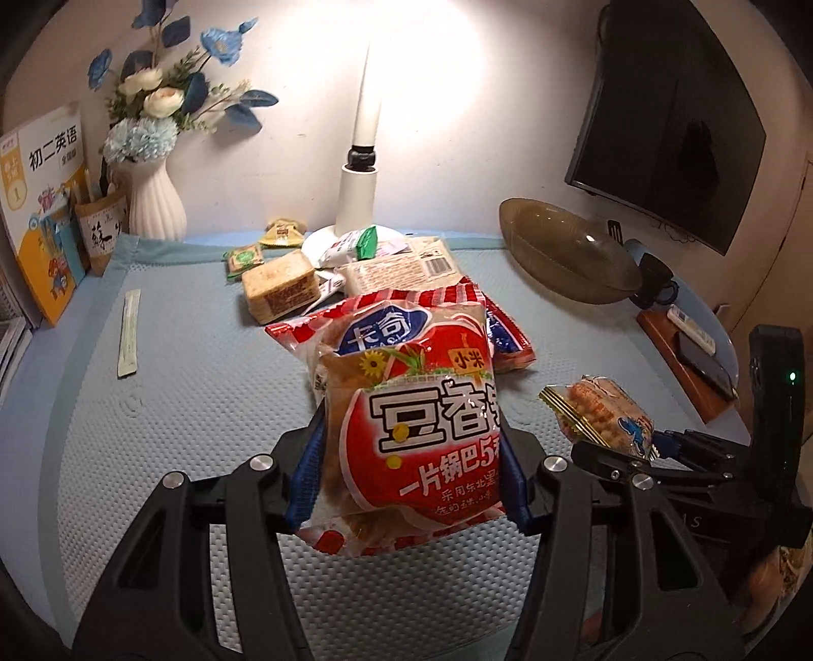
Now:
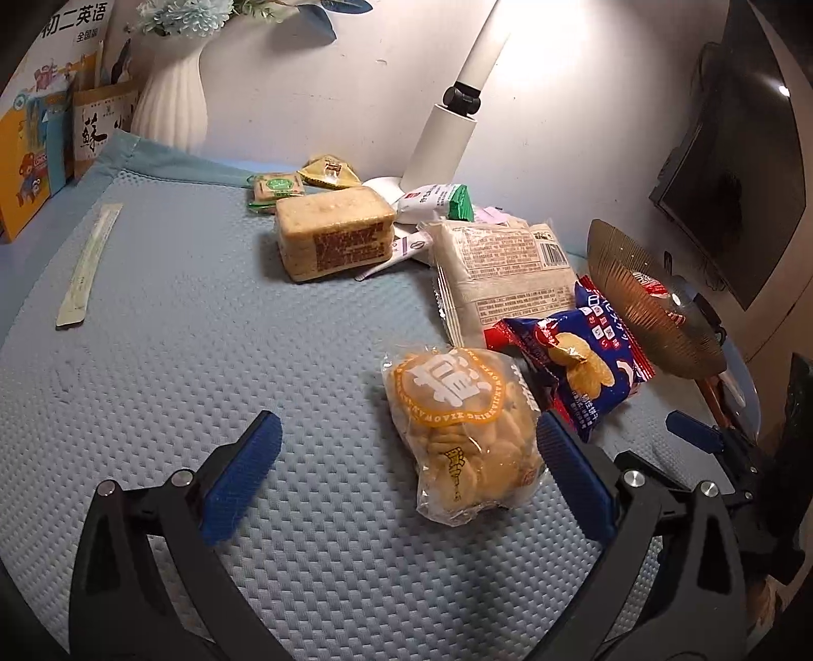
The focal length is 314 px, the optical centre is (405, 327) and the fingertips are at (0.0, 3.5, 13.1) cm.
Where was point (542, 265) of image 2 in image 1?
[427, 278]
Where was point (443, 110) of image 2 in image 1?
[347, 171]
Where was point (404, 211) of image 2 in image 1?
[329, 260]
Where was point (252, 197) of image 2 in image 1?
[228, 269]
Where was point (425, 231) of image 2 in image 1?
[339, 273]
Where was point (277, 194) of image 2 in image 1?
[244, 265]
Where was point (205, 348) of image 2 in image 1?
[214, 374]
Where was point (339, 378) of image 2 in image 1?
[291, 379]
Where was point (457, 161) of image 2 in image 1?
[371, 205]
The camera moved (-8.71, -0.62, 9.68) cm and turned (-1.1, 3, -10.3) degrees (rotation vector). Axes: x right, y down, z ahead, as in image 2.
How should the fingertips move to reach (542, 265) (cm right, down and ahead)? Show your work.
Same point in image 1: (427, 278)
Lens distortion: too large to triangulate
Depth ~ 21.7 cm
Right of the camera ~ 10.3 cm
Down from the camera ~ -4.6 cm
Offset = (right, down, depth) - fingertips = (10.3, -4.6, 21.7) - (0.0, 3.5, 13.1) = (10.3, -8.1, 8.6) cm
If I closed now, would that point be between the fingertips? no
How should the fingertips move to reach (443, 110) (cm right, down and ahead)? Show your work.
Same point in image 1: (347, 171)
Lens distortion: too large to triangulate
Depth ~ 23.9 cm
Right of the camera ~ 3.5 cm
Down from the camera ~ -20.1 cm
Offset = (right, down, depth) - fingertips = (3.5, -20.1, 23.9) - (0.0, 3.5, 13.1) = (3.5, -23.6, 10.8) cm
If I closed now, would that point be between the fingertips? no
